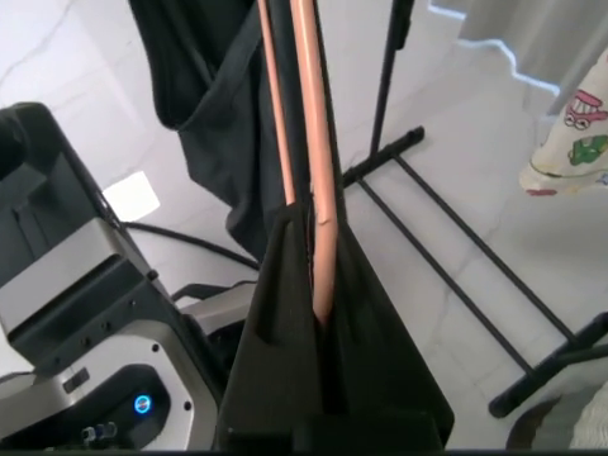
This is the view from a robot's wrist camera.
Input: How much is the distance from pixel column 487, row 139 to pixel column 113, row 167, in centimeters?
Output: I'd say 121.1 cm.
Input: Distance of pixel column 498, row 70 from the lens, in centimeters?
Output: About 141.2 cm from the camera.
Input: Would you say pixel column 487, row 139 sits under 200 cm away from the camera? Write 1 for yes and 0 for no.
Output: 1
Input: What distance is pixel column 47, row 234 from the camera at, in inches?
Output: Roughly 16.3 in from the viewpoint.
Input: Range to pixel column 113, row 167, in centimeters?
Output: About 132.8 cm.
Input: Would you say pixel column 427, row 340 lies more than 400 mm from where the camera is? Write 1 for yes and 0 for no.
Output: 1
